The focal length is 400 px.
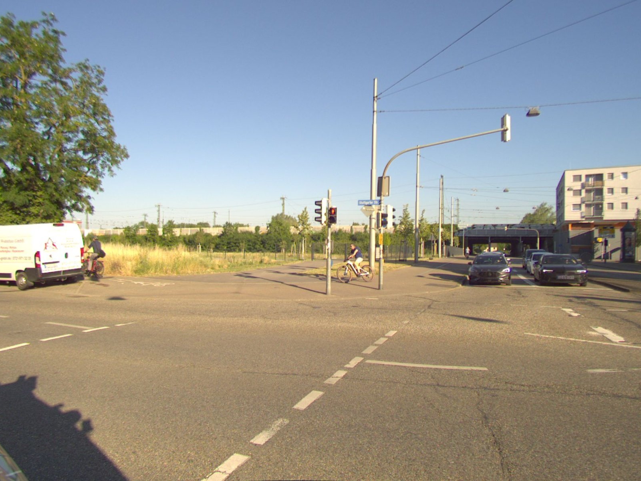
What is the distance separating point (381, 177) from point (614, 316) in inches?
334

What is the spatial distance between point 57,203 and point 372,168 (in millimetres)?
21440

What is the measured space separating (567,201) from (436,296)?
3277 inches

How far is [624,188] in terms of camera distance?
78.7 m

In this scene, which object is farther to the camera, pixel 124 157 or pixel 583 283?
pixel 124 157

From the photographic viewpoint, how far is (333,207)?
1356cm

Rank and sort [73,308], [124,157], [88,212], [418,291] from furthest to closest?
[124,157]
[88,212]
[418,291]
[73,308]

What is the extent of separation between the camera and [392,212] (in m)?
15.6

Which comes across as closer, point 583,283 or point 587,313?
point 587,313

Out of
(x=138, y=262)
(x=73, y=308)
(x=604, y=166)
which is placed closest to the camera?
(x=73, y=308)

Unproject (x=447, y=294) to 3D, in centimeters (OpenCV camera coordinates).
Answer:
(446, 183, 1440)

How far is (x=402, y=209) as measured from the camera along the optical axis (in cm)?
3987

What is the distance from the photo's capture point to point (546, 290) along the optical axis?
16.2 m

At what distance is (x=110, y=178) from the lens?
2963cm

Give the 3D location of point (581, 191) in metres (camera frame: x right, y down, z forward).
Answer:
(51.26, -9.40, 81.78)

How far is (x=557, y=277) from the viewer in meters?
18.2

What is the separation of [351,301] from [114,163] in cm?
2211

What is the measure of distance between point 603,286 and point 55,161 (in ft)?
97.8

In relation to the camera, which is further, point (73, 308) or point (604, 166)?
point (604, 166)

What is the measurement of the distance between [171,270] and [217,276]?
2801 millimetres

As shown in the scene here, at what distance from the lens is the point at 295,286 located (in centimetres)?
1587

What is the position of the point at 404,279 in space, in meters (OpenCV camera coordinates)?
(4.04, 1.86, 19.65)

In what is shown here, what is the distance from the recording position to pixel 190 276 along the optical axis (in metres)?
20.3
